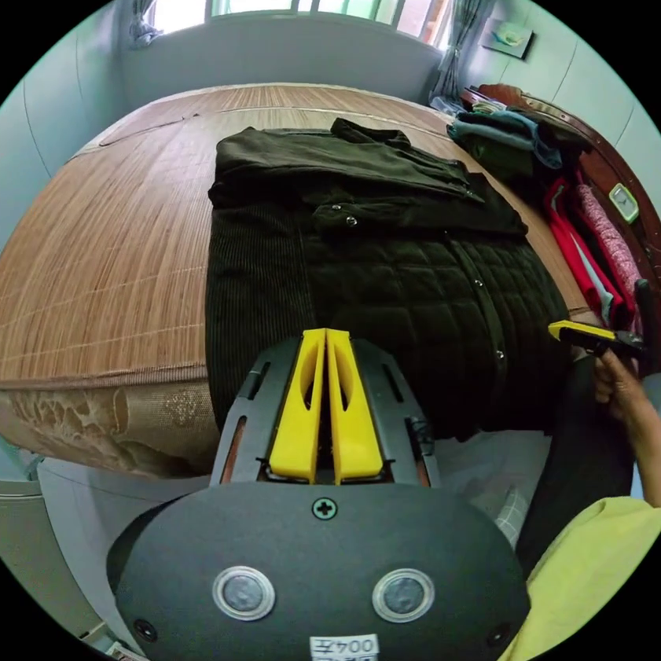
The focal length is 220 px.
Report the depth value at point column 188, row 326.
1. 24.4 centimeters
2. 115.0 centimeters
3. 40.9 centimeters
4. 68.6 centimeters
1.
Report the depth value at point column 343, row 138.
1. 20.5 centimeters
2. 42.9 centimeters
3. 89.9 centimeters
2.
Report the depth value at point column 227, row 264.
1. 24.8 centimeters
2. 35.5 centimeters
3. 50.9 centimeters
1.
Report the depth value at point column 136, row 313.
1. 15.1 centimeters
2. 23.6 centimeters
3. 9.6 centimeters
2.
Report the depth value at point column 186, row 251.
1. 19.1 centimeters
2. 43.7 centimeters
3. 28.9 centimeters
3.
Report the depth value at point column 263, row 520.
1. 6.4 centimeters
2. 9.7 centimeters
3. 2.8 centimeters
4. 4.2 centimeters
4.
